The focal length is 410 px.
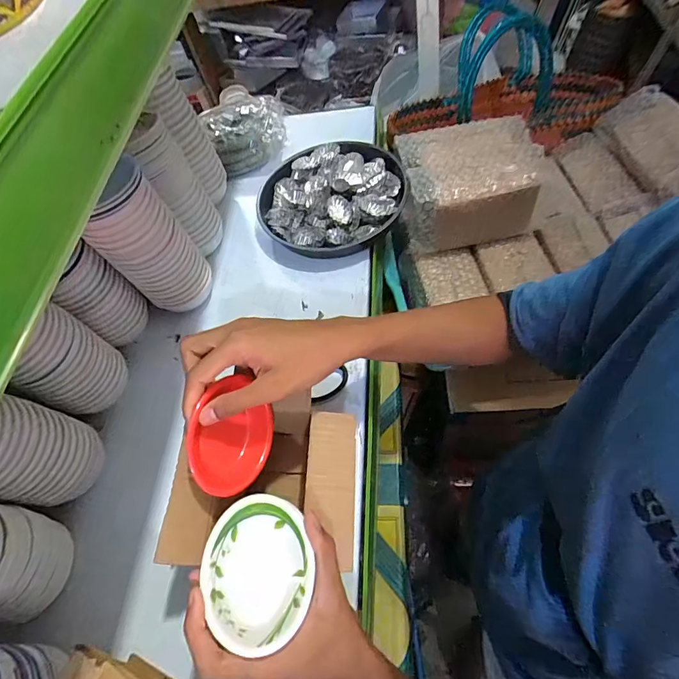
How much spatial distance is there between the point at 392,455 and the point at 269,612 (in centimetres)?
30.2

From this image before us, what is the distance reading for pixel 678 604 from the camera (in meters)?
0.242

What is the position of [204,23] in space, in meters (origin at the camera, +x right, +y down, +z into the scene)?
(-0.640, -1.498, 1.954)

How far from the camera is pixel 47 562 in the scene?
0.386m

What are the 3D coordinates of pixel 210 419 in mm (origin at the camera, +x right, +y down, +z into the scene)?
(-103, 64, 329)

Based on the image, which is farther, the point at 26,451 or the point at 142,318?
the point at 142,318

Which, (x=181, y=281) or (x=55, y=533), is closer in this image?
(x=55, y=533)

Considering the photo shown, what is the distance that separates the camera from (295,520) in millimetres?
315

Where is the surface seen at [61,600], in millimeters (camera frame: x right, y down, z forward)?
(-270, 253, 400)

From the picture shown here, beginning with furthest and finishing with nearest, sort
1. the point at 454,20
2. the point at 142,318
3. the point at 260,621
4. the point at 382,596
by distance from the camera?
the point at 454,20 > the point at 142,318 > the point at 382,596 > the point at 260,621

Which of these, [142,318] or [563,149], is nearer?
[142,318]

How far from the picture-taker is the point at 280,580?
295 millimetres

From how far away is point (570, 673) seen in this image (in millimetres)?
390

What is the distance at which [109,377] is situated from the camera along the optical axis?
490 millimetres

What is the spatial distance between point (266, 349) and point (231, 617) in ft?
0.606

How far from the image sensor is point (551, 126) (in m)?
0.678

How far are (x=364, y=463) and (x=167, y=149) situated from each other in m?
0.436

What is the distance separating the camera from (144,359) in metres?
0.548

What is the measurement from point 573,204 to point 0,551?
2.554 feet

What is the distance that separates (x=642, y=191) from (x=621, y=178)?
1.85 inches

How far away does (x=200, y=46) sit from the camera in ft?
6.583

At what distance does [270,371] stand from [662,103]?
0.706 metres

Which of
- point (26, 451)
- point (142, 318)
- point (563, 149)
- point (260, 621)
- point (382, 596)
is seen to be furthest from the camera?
point (563, 149)
